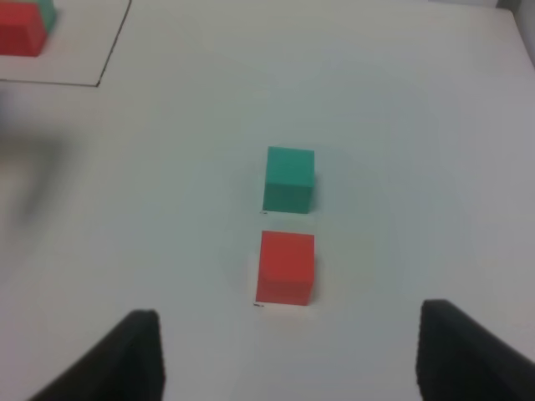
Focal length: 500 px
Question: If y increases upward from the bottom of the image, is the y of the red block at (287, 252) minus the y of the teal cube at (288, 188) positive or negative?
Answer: Negative.

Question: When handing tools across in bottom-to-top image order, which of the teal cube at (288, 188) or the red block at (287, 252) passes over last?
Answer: The teal cube.

